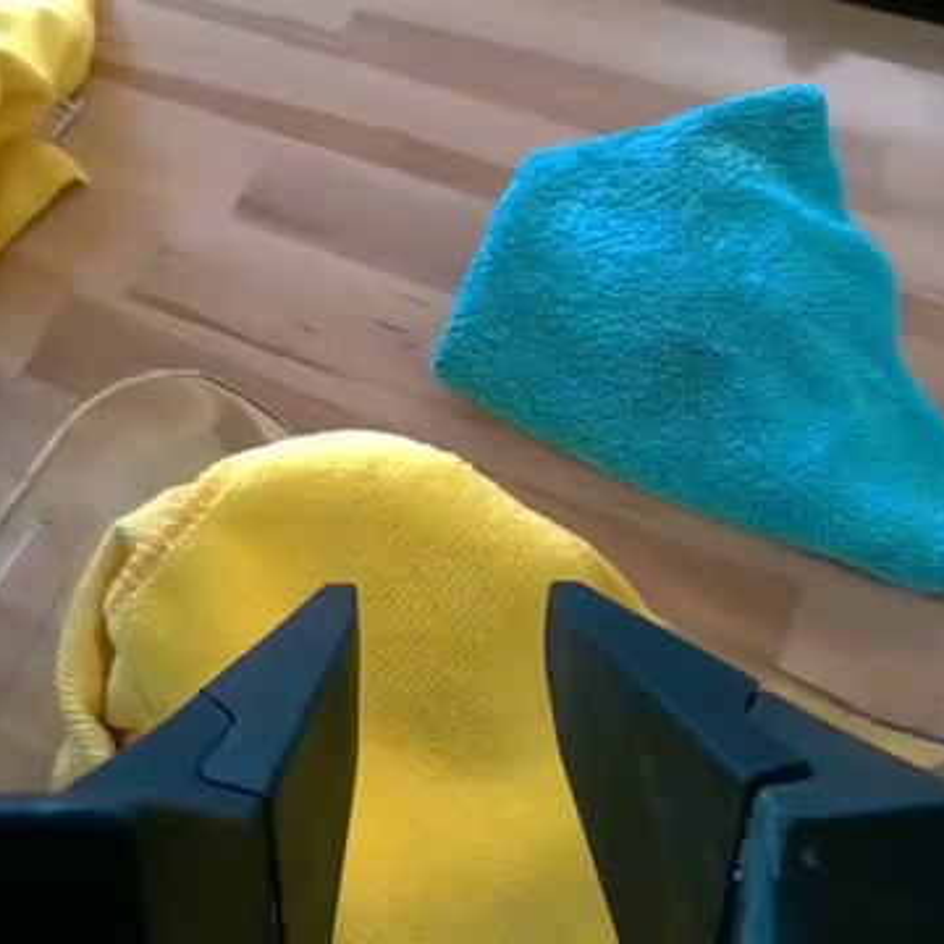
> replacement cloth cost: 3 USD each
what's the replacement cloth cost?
It's 3 USD each.
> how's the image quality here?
a bit soft, but well lit
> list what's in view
cloths, clear item, gripper jaws, wood surface
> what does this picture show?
A gripper's two dark jaws are over a yellow cloth on a wooden surface, with a fuzzy blue cloth nearby and more yellow material in the corner.
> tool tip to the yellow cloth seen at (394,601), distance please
Approximately 6.5 cm.
